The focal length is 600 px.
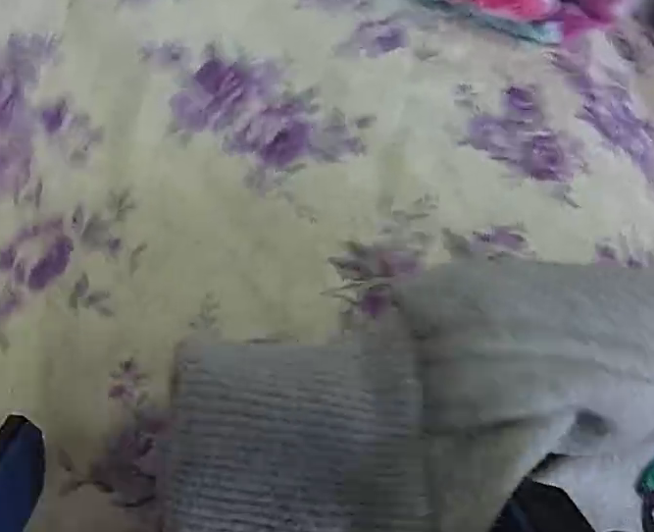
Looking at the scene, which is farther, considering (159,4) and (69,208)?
(159,4)

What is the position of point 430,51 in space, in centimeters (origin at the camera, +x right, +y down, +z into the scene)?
(4.1, -8.1, 21.8)

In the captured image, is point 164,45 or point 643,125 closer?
point 164,45

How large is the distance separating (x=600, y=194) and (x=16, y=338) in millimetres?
202

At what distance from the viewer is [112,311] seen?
13.8 cm

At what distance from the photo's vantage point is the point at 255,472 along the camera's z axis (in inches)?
3.68

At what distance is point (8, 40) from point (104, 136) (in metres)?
0.05

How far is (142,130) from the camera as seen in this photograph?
162 millimetres

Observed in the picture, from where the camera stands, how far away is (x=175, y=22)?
7.30 inches

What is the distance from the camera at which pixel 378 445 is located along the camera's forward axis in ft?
0.32

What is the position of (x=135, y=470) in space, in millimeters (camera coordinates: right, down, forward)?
(-42, 46, 124)

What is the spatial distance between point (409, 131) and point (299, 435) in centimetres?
12.4

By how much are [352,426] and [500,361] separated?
2.7 cm

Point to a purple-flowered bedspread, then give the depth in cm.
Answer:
(55, 134), 15.3 cm

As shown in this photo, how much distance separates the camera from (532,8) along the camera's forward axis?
229mm

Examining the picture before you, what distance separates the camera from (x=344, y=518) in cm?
9.2

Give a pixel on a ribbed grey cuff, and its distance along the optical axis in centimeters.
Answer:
(300, 507), 9.2 centimeters

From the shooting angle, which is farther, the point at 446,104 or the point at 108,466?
the point at 446,104

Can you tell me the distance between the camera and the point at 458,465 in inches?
3.67
